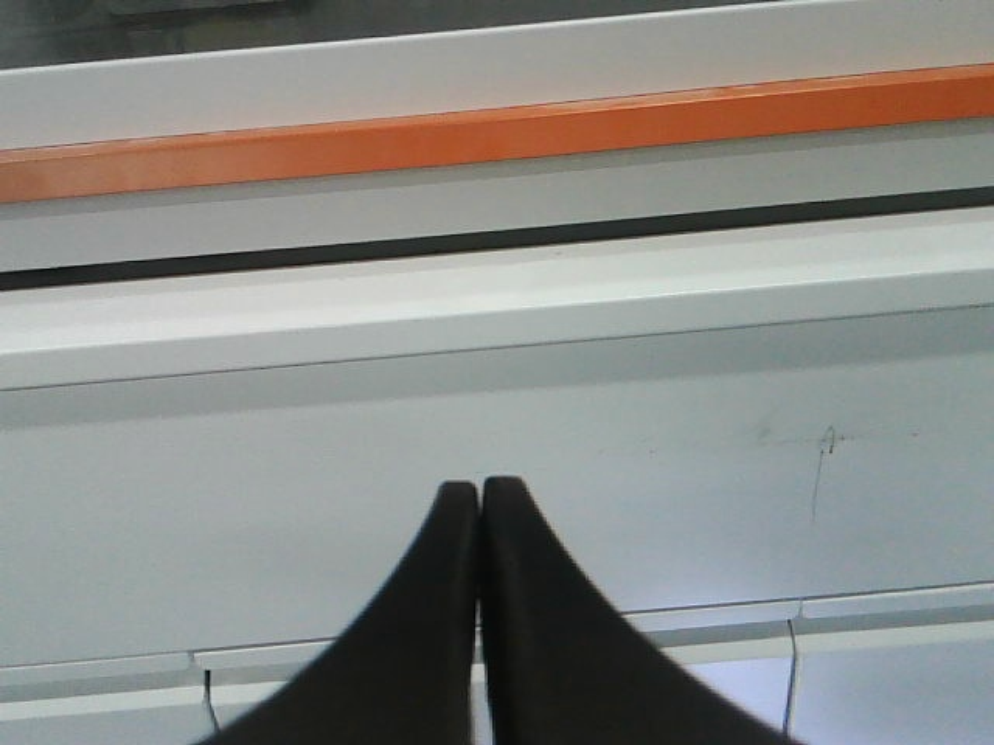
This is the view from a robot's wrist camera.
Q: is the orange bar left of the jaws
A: No
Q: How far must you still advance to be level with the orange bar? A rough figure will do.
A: 272 mm
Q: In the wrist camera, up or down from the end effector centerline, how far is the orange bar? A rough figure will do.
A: Up: 46 mm
